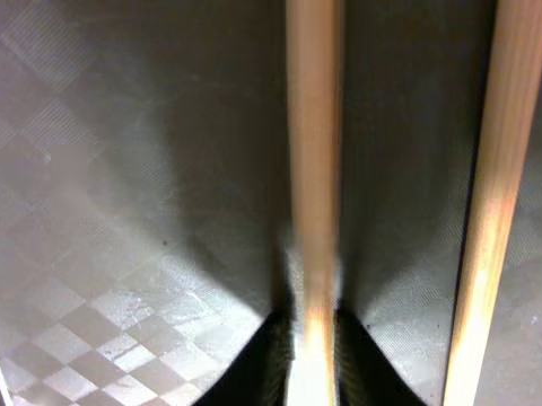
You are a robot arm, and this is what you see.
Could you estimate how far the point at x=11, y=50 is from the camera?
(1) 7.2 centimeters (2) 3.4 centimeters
1
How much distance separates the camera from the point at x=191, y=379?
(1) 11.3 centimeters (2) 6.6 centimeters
1
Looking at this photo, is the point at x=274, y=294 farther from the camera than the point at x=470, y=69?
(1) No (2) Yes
2
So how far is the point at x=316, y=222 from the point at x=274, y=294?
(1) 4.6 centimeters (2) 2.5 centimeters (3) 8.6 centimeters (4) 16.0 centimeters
2
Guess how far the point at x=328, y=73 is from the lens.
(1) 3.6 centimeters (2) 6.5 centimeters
2
